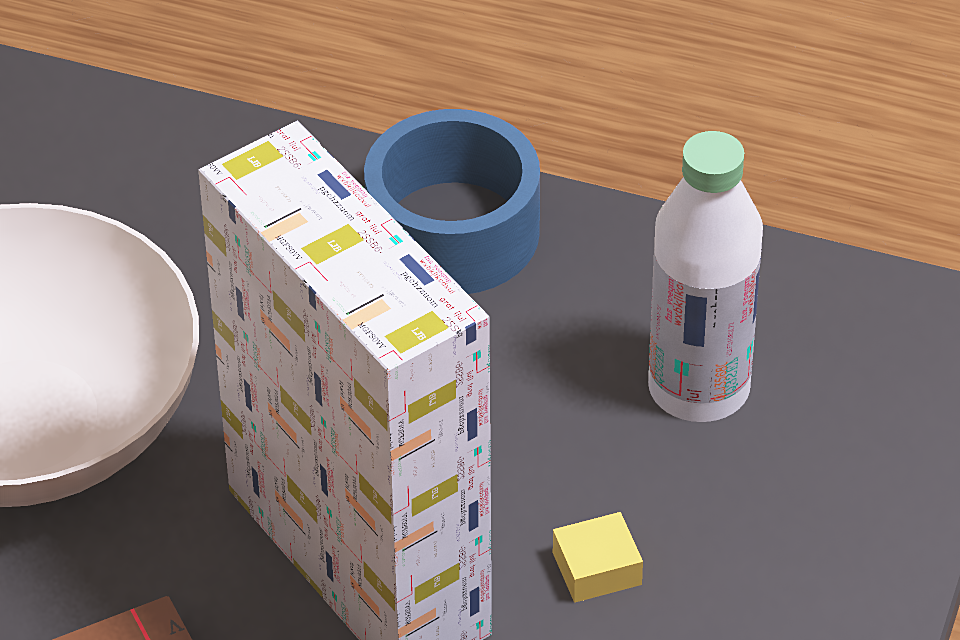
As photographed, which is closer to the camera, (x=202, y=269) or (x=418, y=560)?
(x=418, y=560)

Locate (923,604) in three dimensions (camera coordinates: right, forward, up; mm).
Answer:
(221, 1693, -142)

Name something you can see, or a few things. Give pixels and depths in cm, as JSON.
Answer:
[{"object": "block", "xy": [597, 557], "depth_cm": 169.1}]

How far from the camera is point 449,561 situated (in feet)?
5.300

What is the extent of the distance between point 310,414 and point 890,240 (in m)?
1.221

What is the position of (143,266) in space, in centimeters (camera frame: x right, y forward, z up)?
(-17.7, 178.5, 2.8)

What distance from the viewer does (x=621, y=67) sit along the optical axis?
2876 mm

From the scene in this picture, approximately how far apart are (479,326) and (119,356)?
342 mm

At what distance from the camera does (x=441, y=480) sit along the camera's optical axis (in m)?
1.568

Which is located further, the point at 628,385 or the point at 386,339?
the point at 628,385

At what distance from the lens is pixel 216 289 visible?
1.624m

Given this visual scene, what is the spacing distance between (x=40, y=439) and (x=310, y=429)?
22.0 centimetres

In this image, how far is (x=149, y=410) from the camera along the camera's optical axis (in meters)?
1.758

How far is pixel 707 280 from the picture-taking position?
1.694m

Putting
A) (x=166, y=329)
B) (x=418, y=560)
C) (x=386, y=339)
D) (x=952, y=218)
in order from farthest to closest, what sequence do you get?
(x=952, y=218), (x=166, y=329), (x=418, y=560), (x=386, y=339)

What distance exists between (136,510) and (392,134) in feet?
0.860

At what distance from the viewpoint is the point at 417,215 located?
1.810m

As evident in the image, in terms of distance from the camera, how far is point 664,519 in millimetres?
1731
